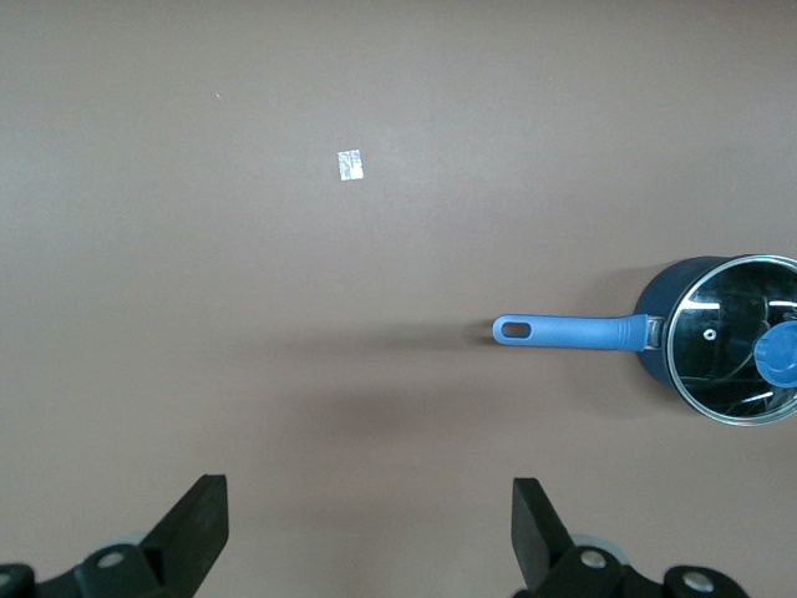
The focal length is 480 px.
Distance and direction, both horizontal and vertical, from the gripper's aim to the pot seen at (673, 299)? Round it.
Shift 28 cm right and 4 cm up.
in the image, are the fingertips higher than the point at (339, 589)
Yes.
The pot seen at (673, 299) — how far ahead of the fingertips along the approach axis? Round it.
Still 32 cm.
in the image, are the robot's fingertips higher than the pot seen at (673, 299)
No.
